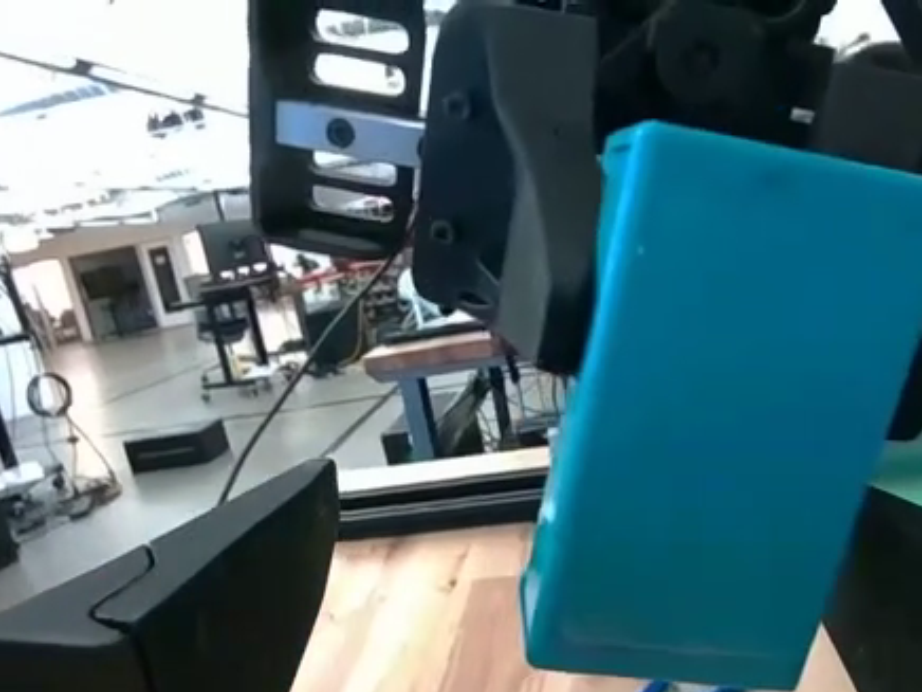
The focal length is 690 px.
Does the blue block seen at (775, 246) fit in 70 mm of space side to side?

yes

From end to end, how long is the blue block seen at (775, 246)? Roughly is fine.

60 mm

How far from the camera would you say the blue block seen at (775, 246) is? Roughly is fine.

67 mm

